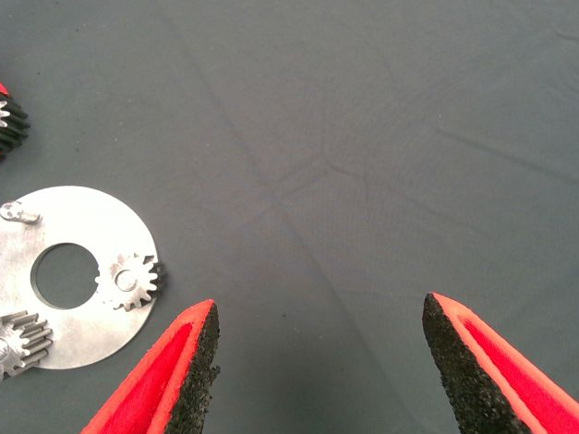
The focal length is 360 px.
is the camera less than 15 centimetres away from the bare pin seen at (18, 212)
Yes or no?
No.

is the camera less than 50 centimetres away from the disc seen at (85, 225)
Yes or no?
Yes.

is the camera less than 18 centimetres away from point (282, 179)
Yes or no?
No.

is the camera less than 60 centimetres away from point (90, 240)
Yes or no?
Yes.

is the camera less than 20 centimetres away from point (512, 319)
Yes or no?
No.

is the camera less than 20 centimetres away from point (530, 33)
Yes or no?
No.

